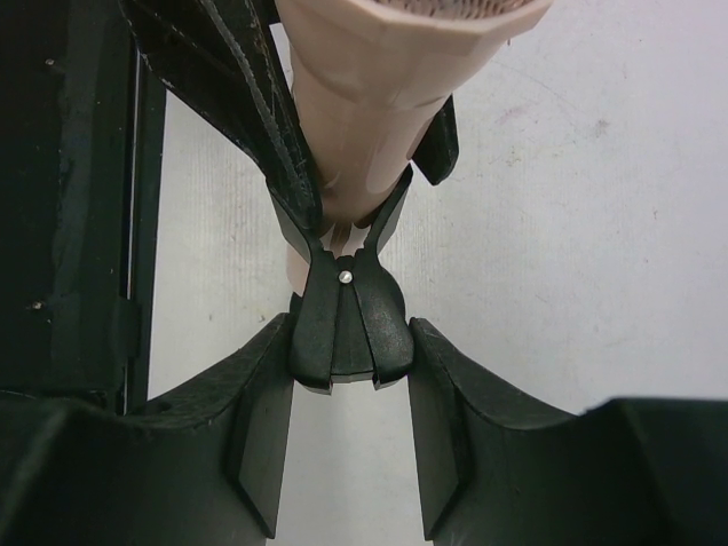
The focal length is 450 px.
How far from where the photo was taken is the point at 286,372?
4.88 inches

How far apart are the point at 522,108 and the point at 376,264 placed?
39.2 centimetres

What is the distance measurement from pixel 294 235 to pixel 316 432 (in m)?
0.328

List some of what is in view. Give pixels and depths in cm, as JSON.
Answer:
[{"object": "pink handle", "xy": [363, 124], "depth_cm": 9.3}]

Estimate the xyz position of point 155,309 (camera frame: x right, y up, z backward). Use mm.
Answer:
(-201, -35, -430)

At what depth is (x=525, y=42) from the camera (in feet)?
1.503

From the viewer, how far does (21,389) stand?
0.418m

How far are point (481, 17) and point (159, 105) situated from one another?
46.3cm

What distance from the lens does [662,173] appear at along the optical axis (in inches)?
17.75

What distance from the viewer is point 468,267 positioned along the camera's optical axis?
0.440 m

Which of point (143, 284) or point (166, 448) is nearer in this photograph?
point (166, 448)

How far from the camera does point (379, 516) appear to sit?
0.420 meters

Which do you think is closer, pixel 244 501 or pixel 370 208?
pixel 244 501

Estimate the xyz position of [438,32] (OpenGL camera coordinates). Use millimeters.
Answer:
(11, 35, -66)

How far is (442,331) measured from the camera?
1.427ft

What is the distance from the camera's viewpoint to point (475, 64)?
0.249 feet

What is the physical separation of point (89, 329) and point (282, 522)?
0.259 meters

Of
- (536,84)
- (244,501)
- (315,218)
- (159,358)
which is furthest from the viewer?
(536,84)
